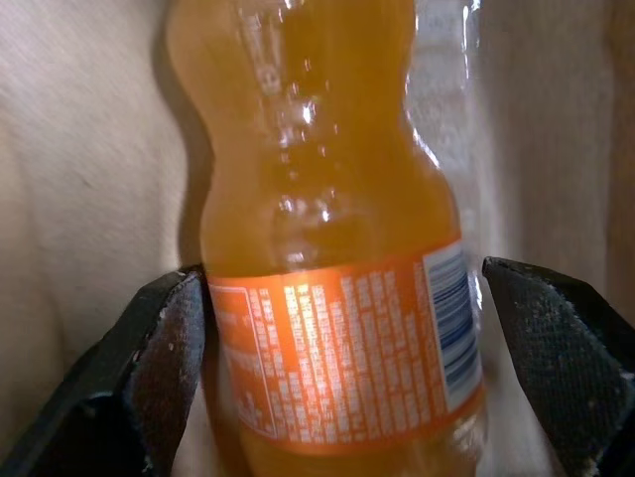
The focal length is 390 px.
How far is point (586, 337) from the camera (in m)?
0.065
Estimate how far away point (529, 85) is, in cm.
10.5
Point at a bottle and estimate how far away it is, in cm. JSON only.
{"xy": [333, 260], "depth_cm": 6.9}
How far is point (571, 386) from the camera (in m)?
0.069
